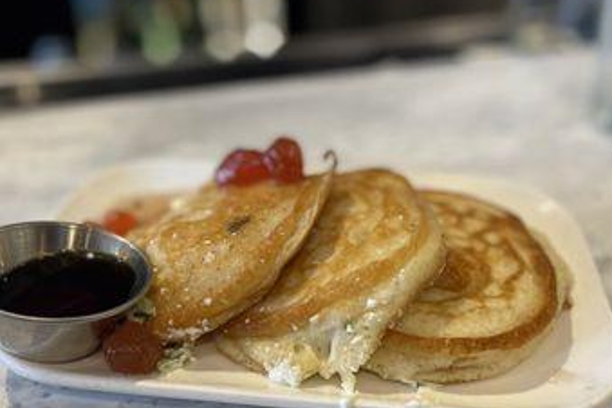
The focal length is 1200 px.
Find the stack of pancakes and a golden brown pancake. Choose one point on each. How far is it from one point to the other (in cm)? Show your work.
Stack of pancakes: pixel (354, 278), depth ≈ 41.1 cm
Golden brown pancake: pixel (342, 282), depth ≈ 41.1 cm
Offset across the image ≈ 0.4 cm
Depth offset = 41.1 - 41.1 = 0.0 cm
Distance = √(offset across the image² + depth offset²) = √(0.4² + 0.0²) = 0.4 cm
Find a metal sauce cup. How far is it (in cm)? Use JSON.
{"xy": [35, 246], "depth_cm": 44.4}
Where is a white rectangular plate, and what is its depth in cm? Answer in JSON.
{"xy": [497, 399], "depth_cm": 40.0}
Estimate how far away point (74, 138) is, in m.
0.641
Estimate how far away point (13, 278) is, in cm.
43.0
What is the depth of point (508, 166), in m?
0.594
